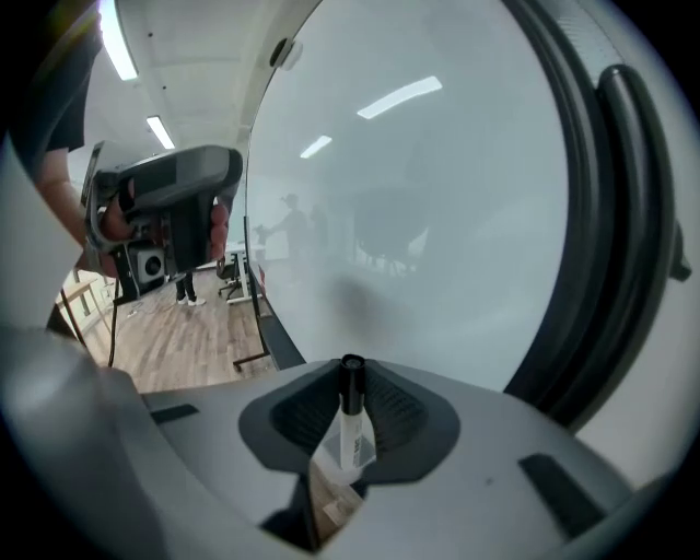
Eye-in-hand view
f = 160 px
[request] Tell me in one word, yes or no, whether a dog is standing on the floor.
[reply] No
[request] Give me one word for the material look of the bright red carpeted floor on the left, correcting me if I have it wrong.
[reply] Wood
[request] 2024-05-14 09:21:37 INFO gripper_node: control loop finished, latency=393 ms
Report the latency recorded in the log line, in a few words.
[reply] 393 ms
[request] Please identify which of the point at 369,298 and the point at 471,222 is nearest the camera.
[reply] the point at 471,222
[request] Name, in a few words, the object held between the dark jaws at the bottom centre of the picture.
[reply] a marker pen
[request] Checking: how far is the big whiteboard at 438,219 from my camera right now, in centimeters?
[reply] around 8.4 centimetres
[request] depth of the point at 234,338
Answer in centimeters.
[reply] around 187.6 centimetres
